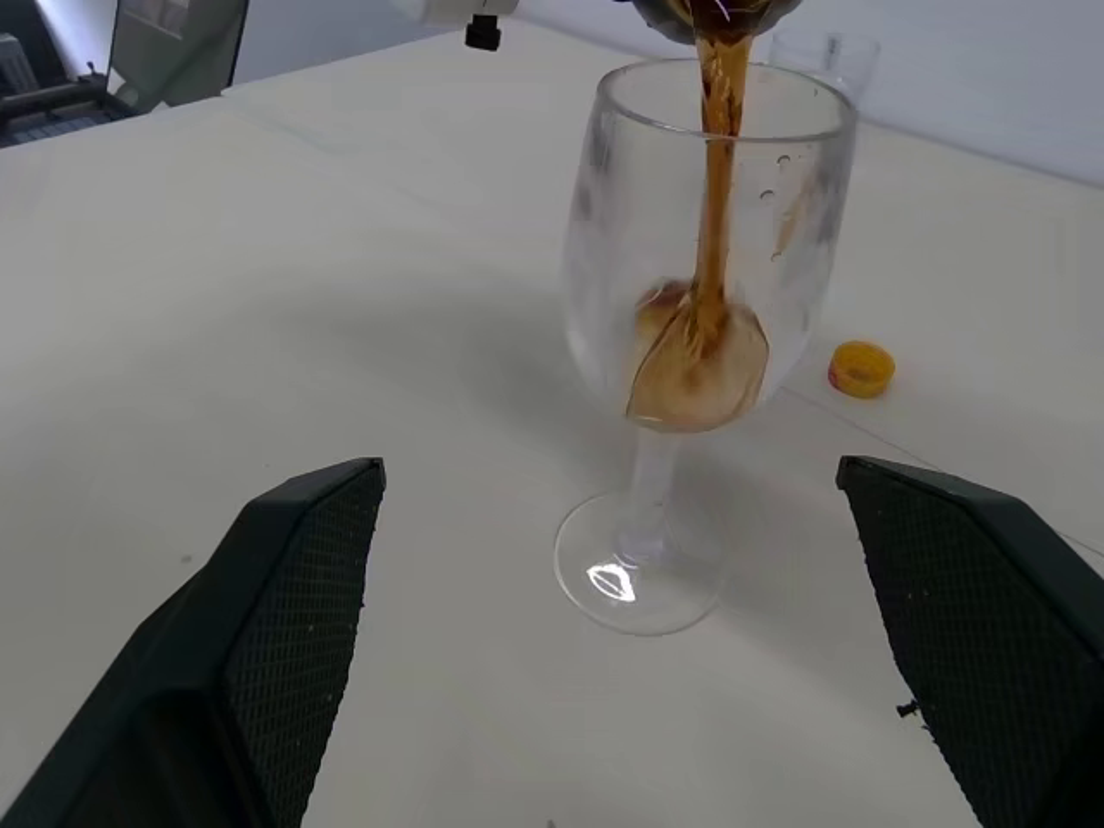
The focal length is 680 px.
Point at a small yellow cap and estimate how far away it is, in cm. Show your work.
Location: (861, 368)
Endpoints: (830, 359), (891, 379)
Apparent span = √((891 - 830)² + (379 - 359)²) = 64 px
Actual span ≈ 3.0 cm
Depth = focal length · actual span / apparent span = 680 · 3.0 / 64 = 31.9 cm
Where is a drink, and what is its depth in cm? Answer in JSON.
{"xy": [711, 206], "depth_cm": 14.2}
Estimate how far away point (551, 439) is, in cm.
31.4
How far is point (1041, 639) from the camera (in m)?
0.063
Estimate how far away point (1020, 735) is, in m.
0.065
